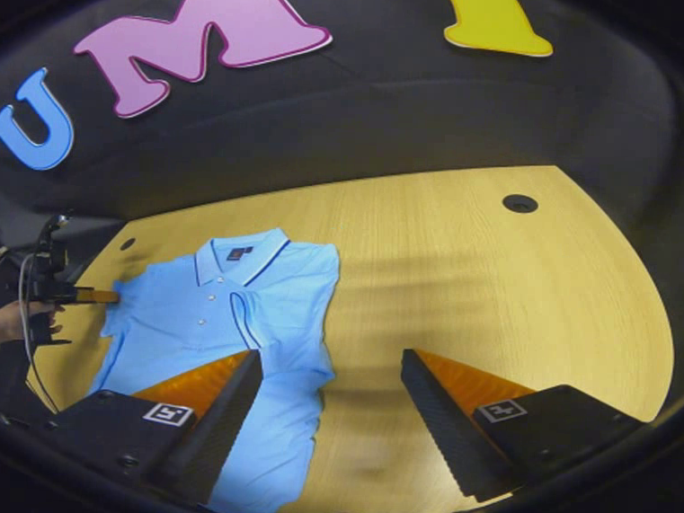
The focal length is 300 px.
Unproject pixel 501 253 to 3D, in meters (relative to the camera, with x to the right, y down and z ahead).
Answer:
(0.222, -0.002, 0.354)

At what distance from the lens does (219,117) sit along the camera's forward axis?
40.5 centimetres

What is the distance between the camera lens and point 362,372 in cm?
29.0

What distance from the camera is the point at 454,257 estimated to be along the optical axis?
14.67 inches

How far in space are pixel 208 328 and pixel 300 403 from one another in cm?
18.3

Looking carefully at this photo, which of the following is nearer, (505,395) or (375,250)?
(505,395)

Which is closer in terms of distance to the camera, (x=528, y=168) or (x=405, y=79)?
(x=405, y=79)

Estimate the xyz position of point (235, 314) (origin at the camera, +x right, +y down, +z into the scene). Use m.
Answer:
(-0.143, 0.091, 0.364)

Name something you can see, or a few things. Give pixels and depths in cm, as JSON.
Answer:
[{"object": "table", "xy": [516, 300], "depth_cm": 30.1}, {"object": "shirt", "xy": [208, 316], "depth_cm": 37.7}]

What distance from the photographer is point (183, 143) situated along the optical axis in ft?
1.473

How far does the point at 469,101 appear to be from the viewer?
0.383 metres

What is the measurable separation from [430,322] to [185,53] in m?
0.547

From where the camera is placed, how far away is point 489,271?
1.119 feet

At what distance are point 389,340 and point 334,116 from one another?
39.5 cm

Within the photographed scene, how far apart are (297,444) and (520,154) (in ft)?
2.162

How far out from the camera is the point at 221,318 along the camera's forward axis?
1.215 feet

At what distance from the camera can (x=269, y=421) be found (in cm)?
25.6
